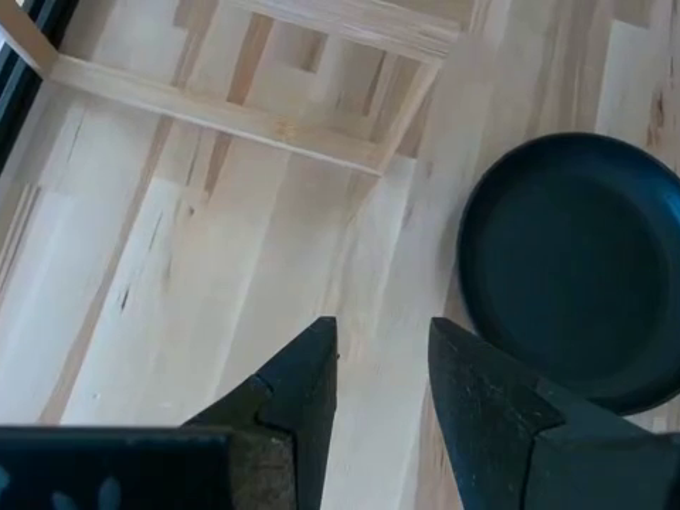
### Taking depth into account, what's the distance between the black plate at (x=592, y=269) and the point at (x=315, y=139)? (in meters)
Approx. 0.22 m

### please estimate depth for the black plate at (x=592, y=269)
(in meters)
Approx. 0.33 m

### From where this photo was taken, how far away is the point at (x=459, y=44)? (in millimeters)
Approx. 367 mm

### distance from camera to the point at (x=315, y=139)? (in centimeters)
Approx. 34 cm

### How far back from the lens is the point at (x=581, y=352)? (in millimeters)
Approx. 316 mm

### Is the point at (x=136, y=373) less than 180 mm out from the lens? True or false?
False

